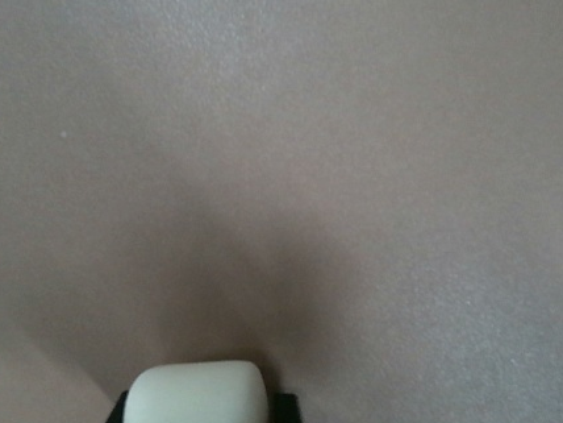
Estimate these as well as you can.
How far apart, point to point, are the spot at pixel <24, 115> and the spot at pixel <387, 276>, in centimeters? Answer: 11.7 centimeters.
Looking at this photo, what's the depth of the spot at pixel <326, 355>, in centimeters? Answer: 15.6 centimeters.
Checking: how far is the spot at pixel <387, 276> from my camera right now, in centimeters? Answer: 15.2 centimeters.
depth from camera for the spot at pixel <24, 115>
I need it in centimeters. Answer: 14.7 centimeters.
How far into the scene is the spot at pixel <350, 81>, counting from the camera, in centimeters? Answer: 14.5 centimeters.
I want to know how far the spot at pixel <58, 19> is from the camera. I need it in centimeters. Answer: 14.4 centimeters.
